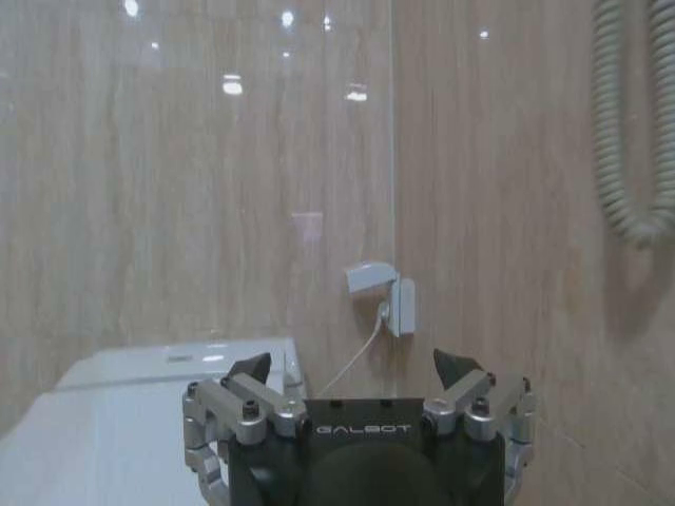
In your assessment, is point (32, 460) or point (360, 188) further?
point (360, 188)

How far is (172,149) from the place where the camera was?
0.786m

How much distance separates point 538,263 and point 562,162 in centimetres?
8.4

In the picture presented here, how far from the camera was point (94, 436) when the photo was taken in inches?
17.02

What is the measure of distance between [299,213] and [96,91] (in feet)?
1.699

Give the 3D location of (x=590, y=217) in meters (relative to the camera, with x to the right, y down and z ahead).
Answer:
(0.227, -0.028, 0.307)

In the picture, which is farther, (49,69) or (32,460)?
(49,69)

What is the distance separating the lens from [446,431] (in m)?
0.122

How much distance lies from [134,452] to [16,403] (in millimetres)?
500

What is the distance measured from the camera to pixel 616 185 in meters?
0.271

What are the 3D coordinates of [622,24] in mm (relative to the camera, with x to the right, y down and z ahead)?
(230, -144, 275)

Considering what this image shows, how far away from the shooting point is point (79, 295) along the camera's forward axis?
0.733m

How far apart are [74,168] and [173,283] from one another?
296 mm

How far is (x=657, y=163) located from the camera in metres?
0.249

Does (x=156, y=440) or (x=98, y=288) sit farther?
(x=98, y=288)

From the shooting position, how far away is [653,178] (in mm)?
251

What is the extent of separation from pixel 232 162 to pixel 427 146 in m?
0.445

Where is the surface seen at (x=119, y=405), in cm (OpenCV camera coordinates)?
(-31.2, 15.5, 46.9)

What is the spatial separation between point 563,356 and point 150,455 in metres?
0.485

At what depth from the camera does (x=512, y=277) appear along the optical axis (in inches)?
16.70

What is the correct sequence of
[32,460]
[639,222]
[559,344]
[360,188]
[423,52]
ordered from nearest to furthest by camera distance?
1. [639,222]
2. [559,344]
3. [32,460]
4. [423,52]
5. [360,188]

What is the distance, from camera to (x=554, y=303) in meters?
0.353

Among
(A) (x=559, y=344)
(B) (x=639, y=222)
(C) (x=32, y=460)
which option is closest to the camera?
(B) (x=639, y=222)
